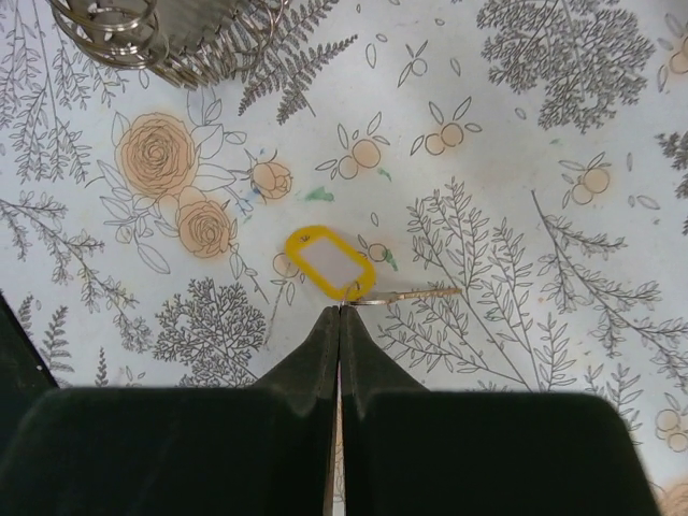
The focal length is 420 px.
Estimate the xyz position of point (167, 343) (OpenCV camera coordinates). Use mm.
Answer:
(-87, 40, 206)

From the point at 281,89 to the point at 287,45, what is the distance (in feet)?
0.06

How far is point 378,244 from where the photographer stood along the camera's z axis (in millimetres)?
186

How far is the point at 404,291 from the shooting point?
18.6 cm

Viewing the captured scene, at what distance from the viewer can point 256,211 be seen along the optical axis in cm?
19.2

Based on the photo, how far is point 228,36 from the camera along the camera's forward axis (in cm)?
18.5

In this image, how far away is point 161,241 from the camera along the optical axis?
201 millimetres

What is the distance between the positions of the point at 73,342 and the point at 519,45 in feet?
0.82

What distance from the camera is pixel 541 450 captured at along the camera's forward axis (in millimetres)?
31

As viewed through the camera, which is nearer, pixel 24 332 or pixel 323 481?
pixel 323 481

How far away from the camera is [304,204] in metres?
0.19

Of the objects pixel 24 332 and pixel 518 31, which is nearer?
pixel 518 31

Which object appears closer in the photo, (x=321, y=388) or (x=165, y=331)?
(x=321, y=388)

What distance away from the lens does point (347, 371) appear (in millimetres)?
88

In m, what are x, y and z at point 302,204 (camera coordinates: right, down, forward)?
(-0.019, -0.026, 0.189)

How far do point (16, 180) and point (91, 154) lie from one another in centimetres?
4.4

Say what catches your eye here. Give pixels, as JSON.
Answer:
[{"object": "keyring", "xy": [329, 262]}]

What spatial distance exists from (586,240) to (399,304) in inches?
3.22
